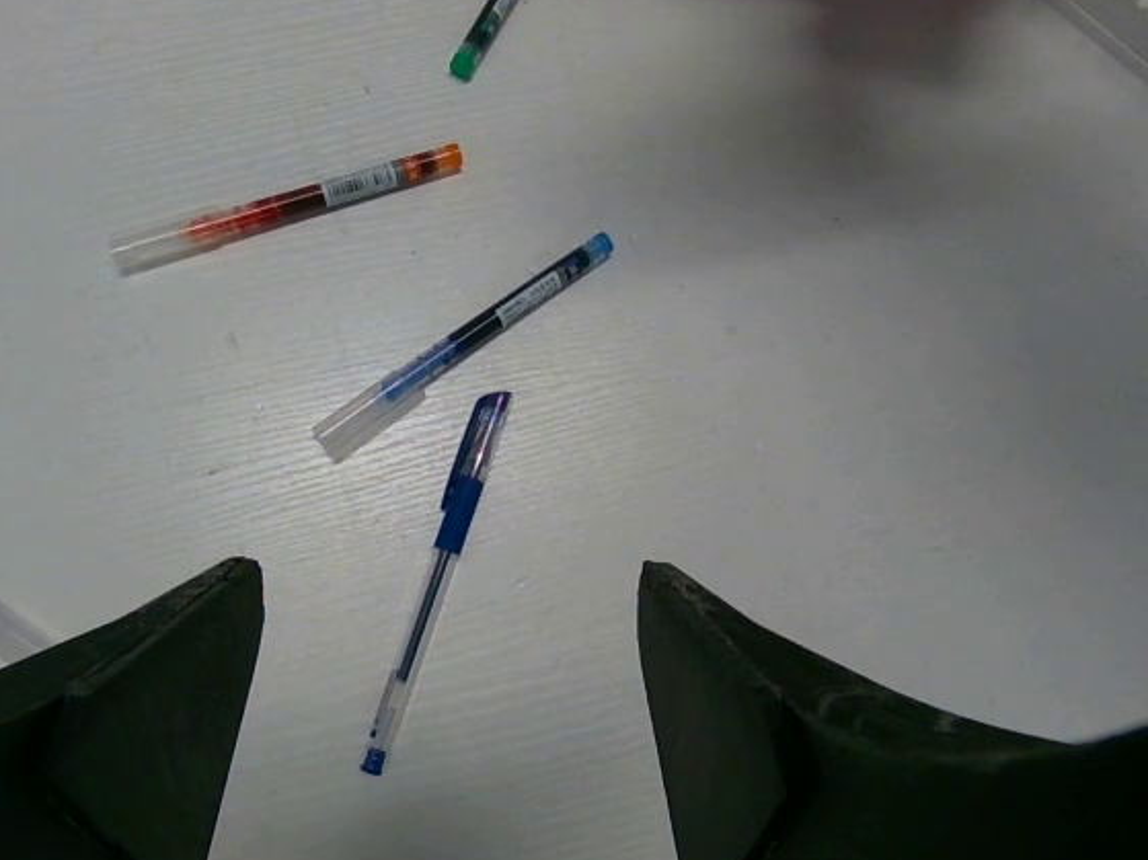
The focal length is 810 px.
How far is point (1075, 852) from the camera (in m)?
0.044
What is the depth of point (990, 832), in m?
0.050
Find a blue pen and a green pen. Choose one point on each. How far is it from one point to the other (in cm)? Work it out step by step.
Blue pen: at (471, 471), depth ≈ 30.6 cm
Green pen: at (487, 33), depth ≈ 33.3 cm
Gap in the image plane ≈ 18.3 cm
Depth gap = 33.3 − 30.6 = 2.7 cm
Total distance = √(gap in the image plane² + depth gap²) = √(18.3² + 2.7²) = 18.5 cm
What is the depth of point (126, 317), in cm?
30.8
